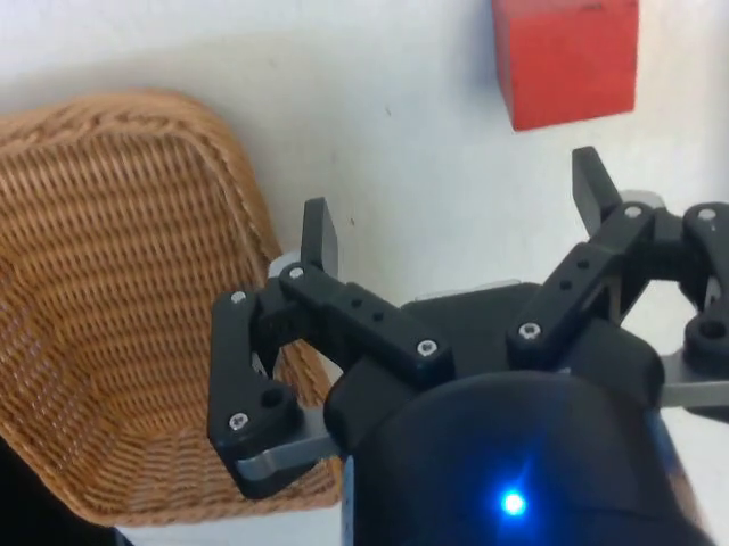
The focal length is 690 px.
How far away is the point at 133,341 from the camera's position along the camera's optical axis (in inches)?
16.97

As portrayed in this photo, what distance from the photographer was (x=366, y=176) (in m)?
0.362

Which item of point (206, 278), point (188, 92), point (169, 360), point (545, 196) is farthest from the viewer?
point (169, 360)

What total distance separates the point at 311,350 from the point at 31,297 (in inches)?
6.88

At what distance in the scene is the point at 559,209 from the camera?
37.5cm

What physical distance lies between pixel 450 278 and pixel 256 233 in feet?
0.466

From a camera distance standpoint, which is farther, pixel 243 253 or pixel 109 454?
pixel 109 454

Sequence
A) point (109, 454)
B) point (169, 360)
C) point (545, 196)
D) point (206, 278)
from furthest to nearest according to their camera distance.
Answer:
point (109, 454) > point (169, 360) > point (206, 278) > point (545, 196)

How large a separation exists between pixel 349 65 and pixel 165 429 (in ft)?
0.962

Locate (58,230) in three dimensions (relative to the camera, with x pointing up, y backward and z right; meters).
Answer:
(0.029, -0.374, -0.165)

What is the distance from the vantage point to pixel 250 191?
0.294 meters

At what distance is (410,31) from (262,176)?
0.106m

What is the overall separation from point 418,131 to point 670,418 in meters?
0.300

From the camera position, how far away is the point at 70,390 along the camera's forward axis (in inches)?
17.49

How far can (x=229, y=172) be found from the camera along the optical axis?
28.7 cm

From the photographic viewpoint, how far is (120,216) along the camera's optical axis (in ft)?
1.209

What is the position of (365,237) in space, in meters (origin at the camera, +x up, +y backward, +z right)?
(0.027, -0.387, -0.001)

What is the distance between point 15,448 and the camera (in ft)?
1.363

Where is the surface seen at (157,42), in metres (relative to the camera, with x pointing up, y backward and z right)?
(0.110, -0.316, -0.094)

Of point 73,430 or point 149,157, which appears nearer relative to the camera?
point 149,157

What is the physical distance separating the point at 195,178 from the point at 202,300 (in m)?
0.084

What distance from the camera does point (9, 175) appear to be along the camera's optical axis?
0.351 meters
